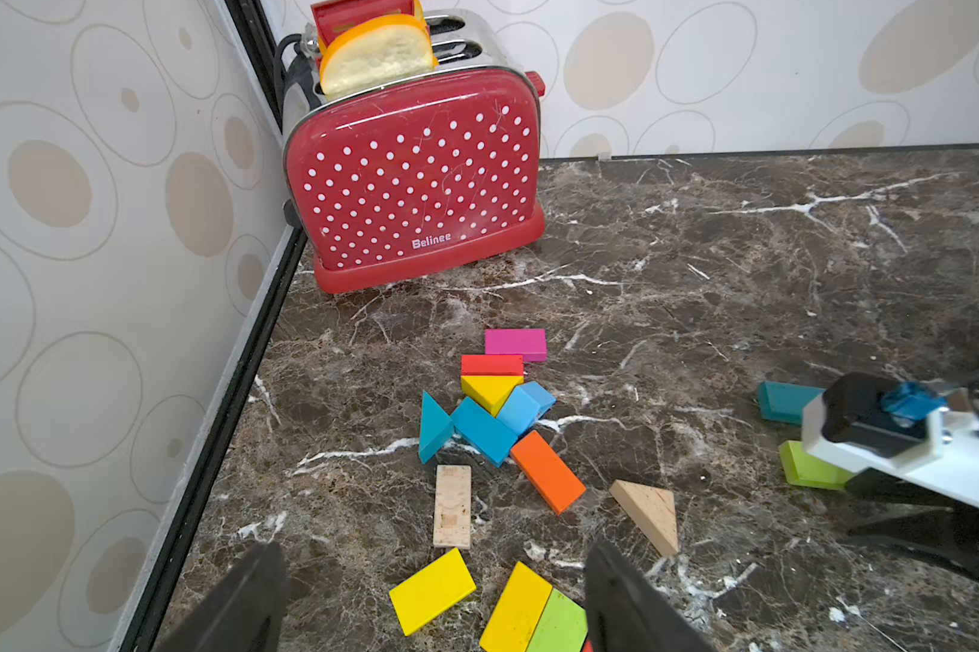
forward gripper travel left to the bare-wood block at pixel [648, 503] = 151 mm.
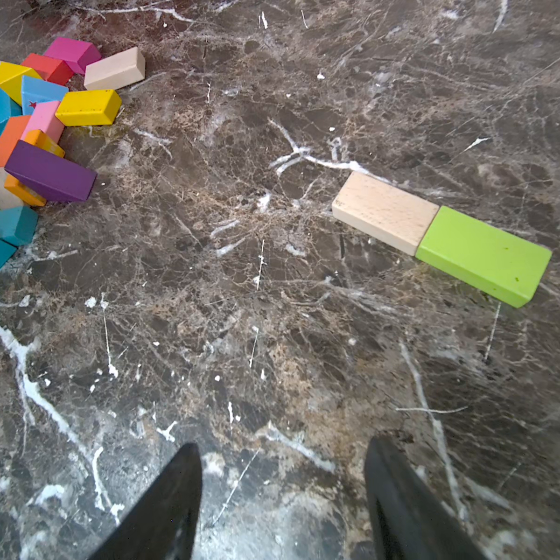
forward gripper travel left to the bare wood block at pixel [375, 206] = 133 mm.
